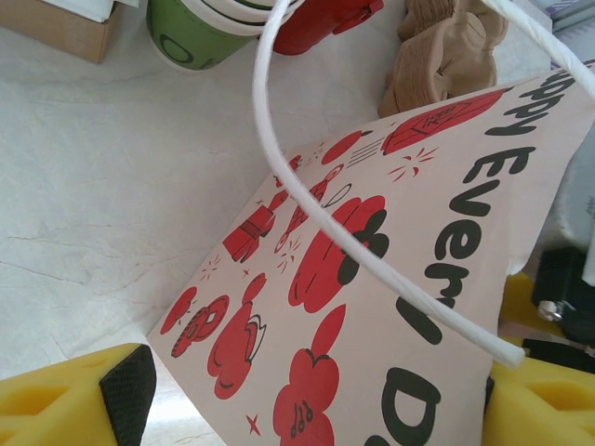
Operator: Depth estimate for pixel x=171, y=115, please.
Robot: 29.5 cm
Operator: Camera-to-pixel x=156, y=233 range?
Robot: 28.7 cm
Operator: Which one's further back, pixel x=576, y=362 or pixel x=46, y=182?
Robot: pixel x=46, y=182
Operator: How far would I have to move to get from pixel x=583, y=277 to pixel x=72, y=328 in a straight line?
Robot: 28.8 cm
Operator: Estimate how far pixel x=483, y=20 lies from pixel x=156, y=233 in the physical scene.
Robot: 42.0 cm
Operator: How far off is pixel x=583, y=277 from whoever took this picture?
Robot: 8.8 cm
